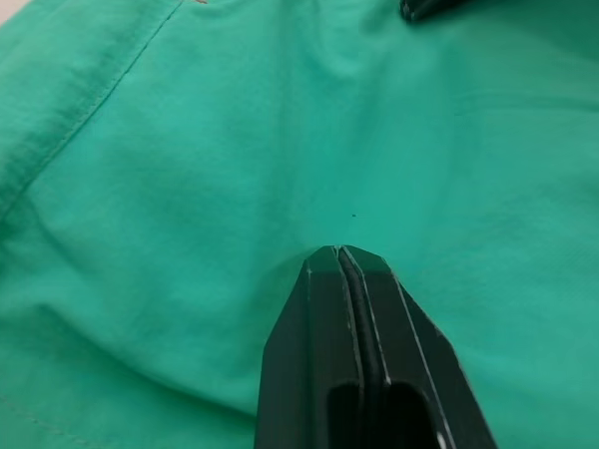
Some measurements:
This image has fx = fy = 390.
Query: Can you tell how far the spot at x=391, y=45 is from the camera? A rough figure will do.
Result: 12 cm
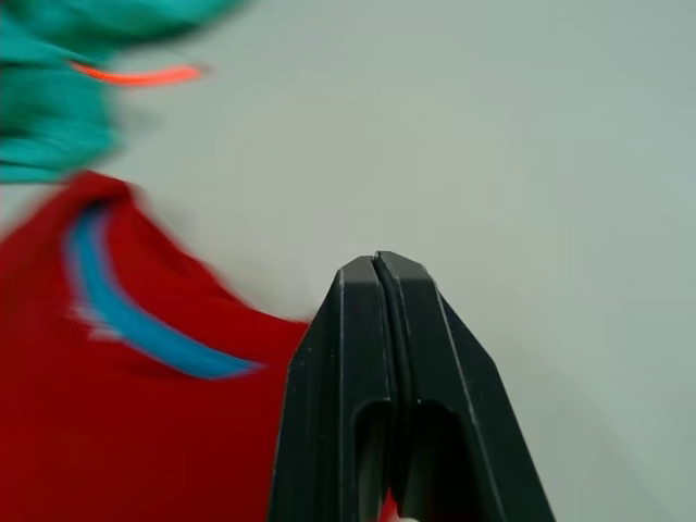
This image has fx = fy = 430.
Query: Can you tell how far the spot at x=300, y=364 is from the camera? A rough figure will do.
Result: 6 cm
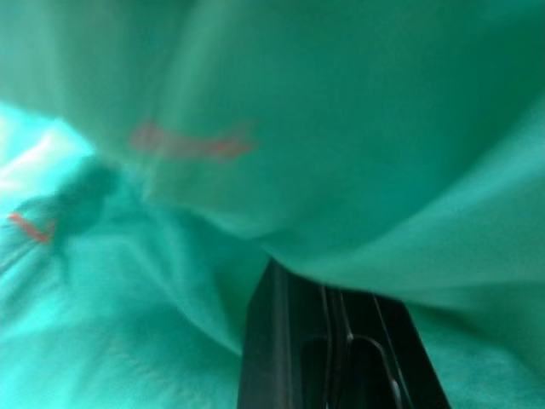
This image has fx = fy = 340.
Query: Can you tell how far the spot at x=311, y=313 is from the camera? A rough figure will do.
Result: 6 cm
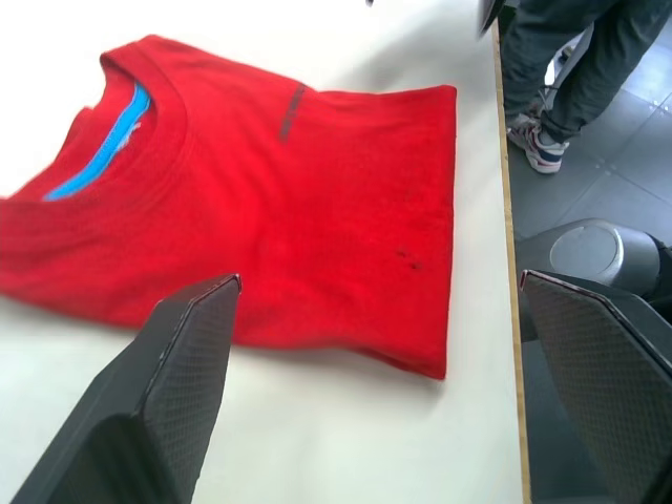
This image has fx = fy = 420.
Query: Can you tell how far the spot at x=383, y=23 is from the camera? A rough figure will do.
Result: 31 cm
